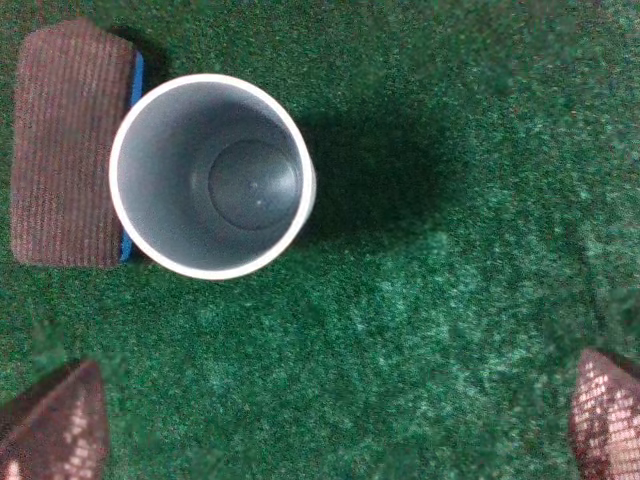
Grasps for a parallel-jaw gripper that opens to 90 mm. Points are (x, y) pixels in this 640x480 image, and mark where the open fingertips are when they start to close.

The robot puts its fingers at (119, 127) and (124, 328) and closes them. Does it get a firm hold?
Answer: No

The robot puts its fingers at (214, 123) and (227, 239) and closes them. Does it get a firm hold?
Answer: No

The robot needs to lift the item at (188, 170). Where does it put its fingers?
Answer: [[204, 290], [246, 69]]

